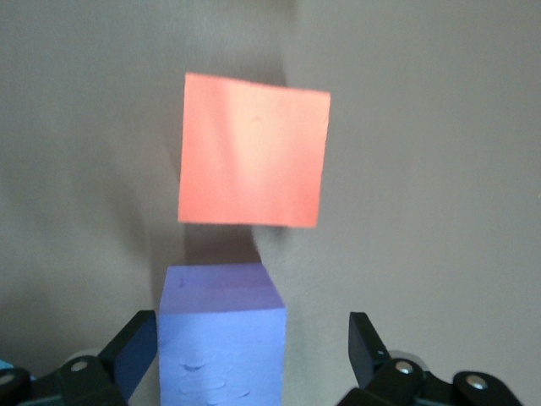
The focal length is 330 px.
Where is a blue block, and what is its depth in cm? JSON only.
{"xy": [222, 317], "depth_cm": 15.0}
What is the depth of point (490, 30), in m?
0.217
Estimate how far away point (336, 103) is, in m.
0.203
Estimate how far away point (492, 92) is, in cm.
22.7
